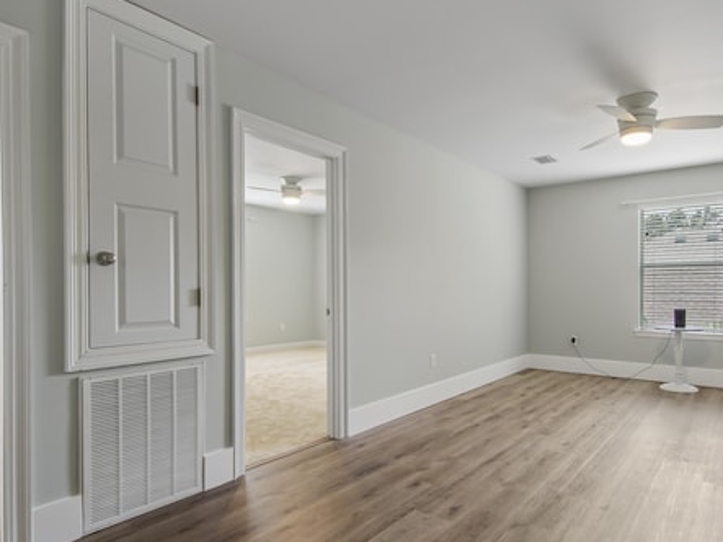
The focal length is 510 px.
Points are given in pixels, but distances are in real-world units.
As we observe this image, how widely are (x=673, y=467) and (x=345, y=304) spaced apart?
244 centimetres

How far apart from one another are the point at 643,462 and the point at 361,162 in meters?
2.92

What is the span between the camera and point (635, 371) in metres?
5.77

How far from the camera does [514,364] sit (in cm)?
633

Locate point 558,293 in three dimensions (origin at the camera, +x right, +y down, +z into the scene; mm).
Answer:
(2597, 289, 6455)

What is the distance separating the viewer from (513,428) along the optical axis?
3.92 m

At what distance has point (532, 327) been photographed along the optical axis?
669 centimetres

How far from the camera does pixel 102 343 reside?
2529 millimetres

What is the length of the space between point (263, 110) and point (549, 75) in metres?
1.84

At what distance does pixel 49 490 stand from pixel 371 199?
9.00 feet

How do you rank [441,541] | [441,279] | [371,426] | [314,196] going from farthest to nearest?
[314,196], [441,279], [371,426], [441,541]

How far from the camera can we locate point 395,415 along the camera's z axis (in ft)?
14.0

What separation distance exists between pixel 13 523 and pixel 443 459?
2.21 meters

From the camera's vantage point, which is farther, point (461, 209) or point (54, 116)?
point (461, 209)

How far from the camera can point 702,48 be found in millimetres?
2747

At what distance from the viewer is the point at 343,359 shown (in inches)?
150

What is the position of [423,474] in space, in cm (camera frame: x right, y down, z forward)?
(38, 122, 302)

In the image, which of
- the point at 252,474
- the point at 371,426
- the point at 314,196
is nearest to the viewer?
the point at 252,474

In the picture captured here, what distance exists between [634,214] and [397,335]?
356 cm

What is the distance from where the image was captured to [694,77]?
10.3 feet

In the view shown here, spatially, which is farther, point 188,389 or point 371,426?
point 371,426

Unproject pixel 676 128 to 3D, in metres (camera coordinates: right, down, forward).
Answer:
(2.32, -1.05, 3.54)

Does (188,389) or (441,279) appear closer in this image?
(188,389)
